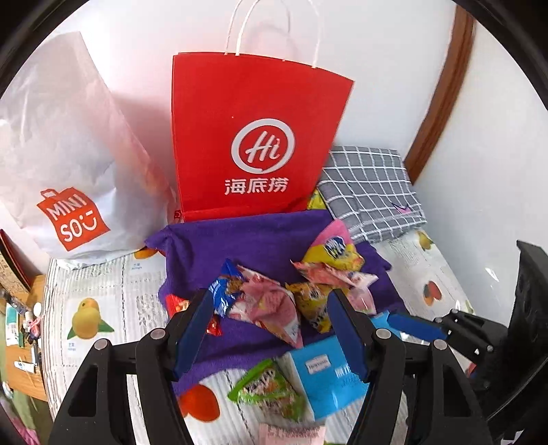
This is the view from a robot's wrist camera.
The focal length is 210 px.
Estimate depth: the surface at <314, 304>.
24.6 cm
What distance is the surface at <304, 191> from the camera at?
35.0 cm
At what distance from the camera does the surface at <348, 224> appear?
34.8 cm
Could you work out the distance between the surface at <305, 221> and the surface at <304, 191>?
5.3 cm
From where this photo was taken, how far away is the surface at <305, 221>?
37.0 cm
If I'm looking through this camera, how far away is the surface at <399, 187>?
48.2 cm
